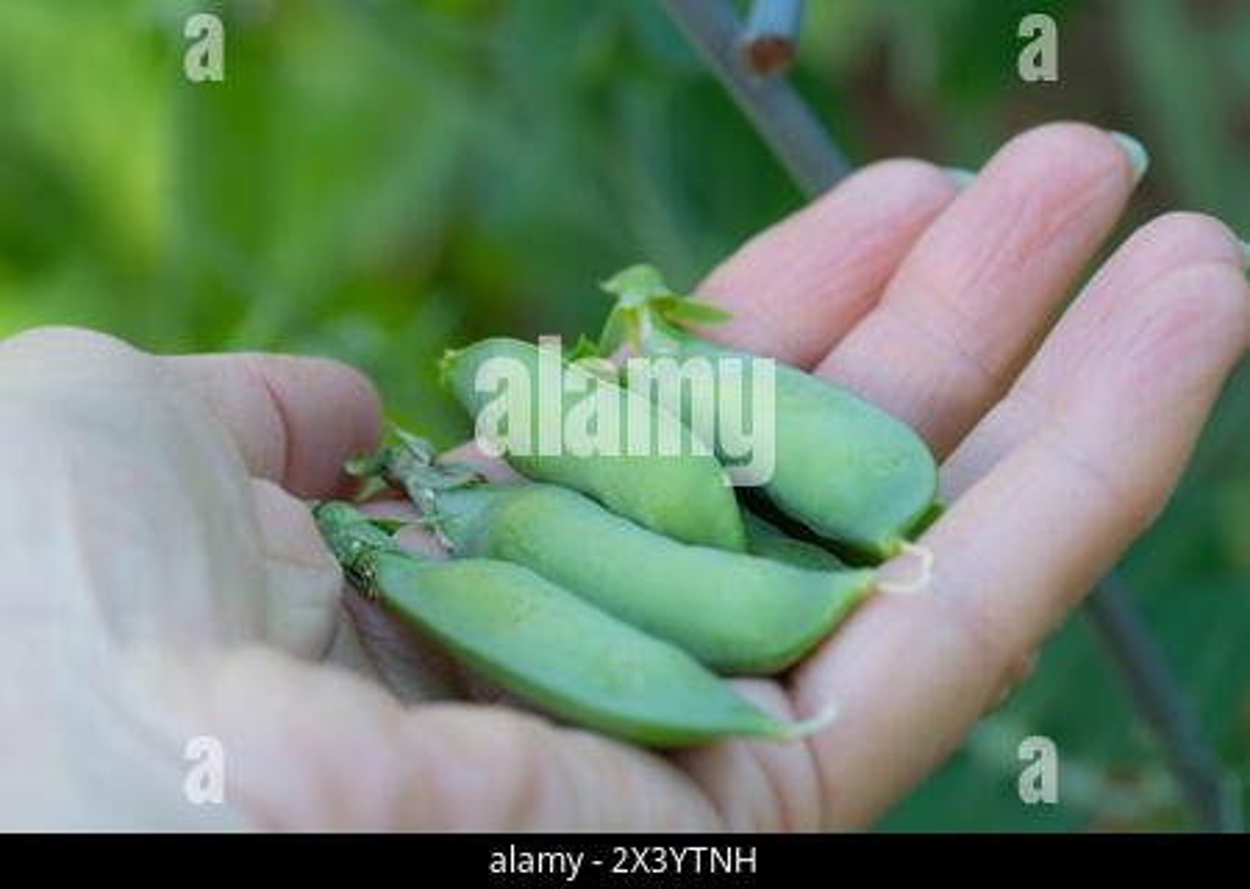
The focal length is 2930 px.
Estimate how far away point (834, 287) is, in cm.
40.0
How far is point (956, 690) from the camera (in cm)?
32.2
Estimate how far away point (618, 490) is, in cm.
35.4
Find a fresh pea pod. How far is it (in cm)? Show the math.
Pixel: (548, 643)
Opposite edges: (320, 526), (804, 732)
Apparent size = √((804 − 320)² + (732 − 526)²) = 526 px
True size ≈ 5.8 cm
Depth = focal length × true size ÷ apparent size = 2930 × 5.8 ÷ 526 = 32.3 cm
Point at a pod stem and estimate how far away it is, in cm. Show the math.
Pixel: (415, 476)
Opposite edges: (354, 459), (484, 482)
Apparent size = √((484 − 354)² + (482 − 459)²) = 132 px
True size ≈ 1.7 cm
Depth = focal length × true size ÷ apparent size = 2930 × 1.7 ÷ 132 = 37.7 cm
